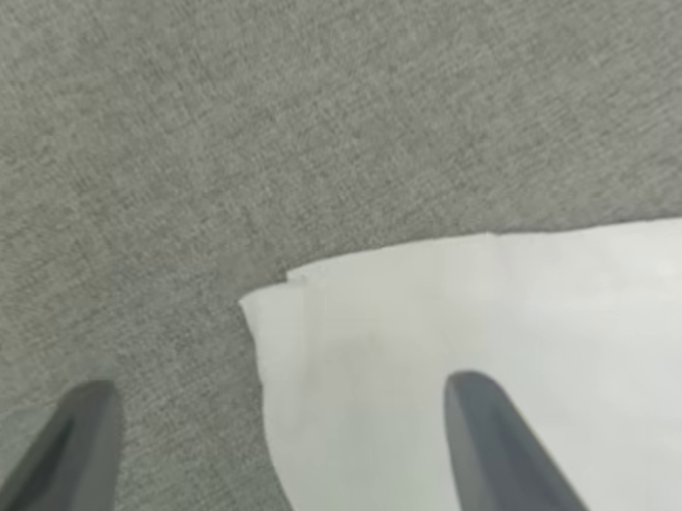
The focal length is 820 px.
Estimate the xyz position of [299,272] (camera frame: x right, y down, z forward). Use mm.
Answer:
(-8, 4, 165)

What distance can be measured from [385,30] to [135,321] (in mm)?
80

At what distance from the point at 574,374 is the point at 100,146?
0.108 metres

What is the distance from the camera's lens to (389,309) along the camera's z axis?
164 mm

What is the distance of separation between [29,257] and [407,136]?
0.266 ft

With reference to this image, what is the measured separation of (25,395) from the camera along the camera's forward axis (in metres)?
0.157

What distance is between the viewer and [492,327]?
16.5 centimetres

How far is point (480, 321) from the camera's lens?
16.5 cm

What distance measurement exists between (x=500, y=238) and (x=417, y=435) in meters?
0.044

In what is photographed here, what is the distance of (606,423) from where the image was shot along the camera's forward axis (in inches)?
6.42

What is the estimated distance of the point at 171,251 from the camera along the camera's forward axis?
0.539 feet

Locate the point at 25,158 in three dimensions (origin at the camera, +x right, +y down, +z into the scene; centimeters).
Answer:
(-6.4, -2.0, 16.7)

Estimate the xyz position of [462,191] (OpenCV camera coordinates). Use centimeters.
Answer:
(2.5, -1.3, 17.0)

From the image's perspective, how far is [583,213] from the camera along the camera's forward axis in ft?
0.563

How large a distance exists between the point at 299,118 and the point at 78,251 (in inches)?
2.07

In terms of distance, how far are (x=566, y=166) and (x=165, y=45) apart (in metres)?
0.088

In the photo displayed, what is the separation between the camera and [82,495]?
8.2 cm

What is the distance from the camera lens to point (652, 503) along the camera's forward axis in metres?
0.162
